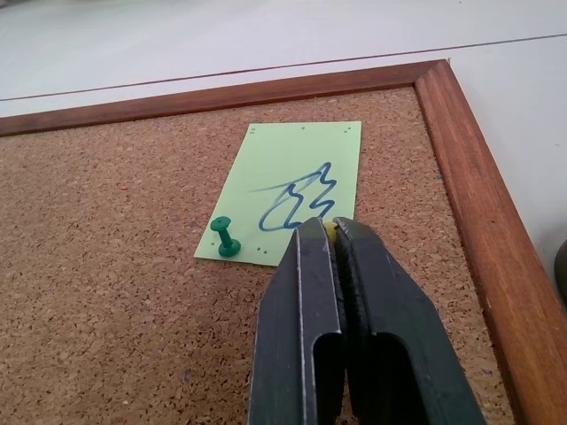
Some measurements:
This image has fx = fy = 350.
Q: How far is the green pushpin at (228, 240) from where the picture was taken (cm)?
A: 12.0 cm
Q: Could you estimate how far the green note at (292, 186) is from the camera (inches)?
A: 5.6 in
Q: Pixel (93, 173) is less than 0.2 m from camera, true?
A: yes
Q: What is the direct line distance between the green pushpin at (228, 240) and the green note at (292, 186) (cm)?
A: 3.8 cm
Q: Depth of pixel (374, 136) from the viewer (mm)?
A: 154 mm
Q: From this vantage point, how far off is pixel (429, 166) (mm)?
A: 136 mm
